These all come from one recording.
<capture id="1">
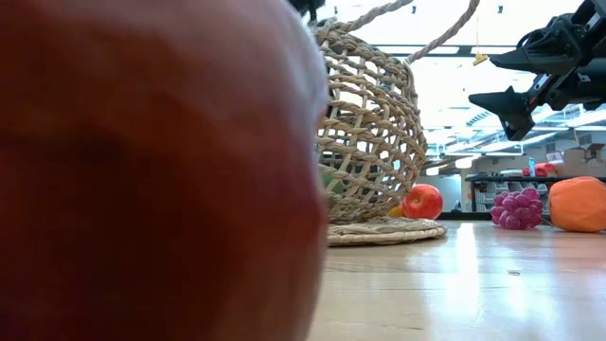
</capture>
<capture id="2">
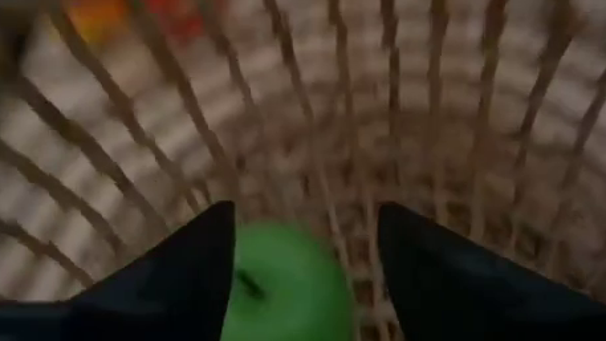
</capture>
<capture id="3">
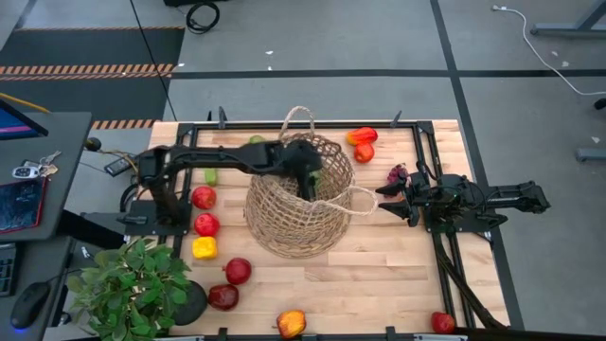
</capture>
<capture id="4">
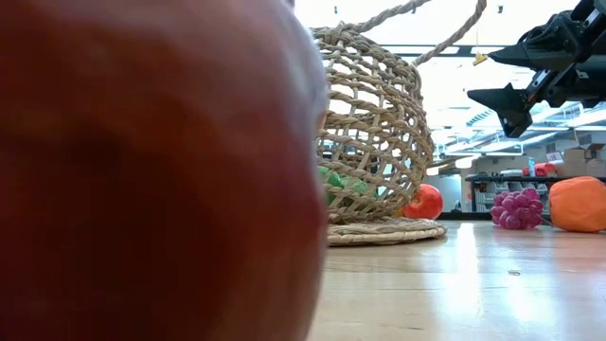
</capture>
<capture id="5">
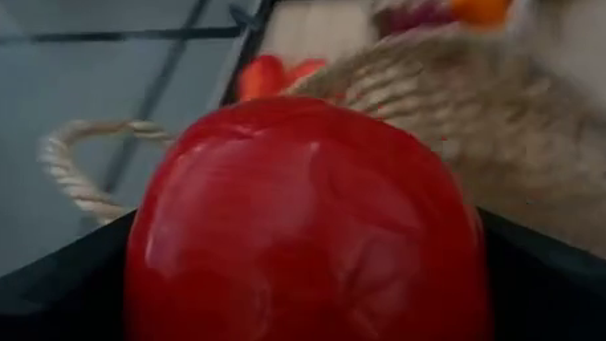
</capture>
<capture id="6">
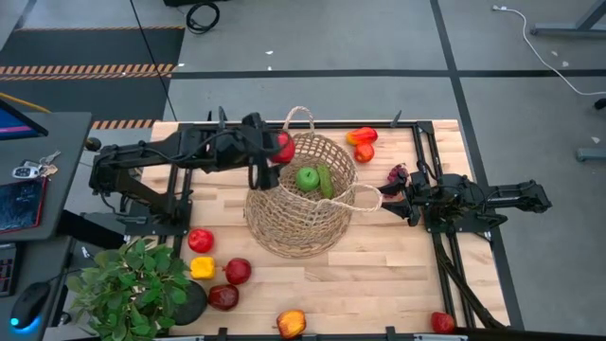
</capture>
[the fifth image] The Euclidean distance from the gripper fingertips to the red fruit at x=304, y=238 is 41 mm.
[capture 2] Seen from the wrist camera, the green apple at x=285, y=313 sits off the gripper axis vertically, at 70 mm down.
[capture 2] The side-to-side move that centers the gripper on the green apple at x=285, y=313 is 6 mm to the left.
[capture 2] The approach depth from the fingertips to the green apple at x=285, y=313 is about 49 mm.
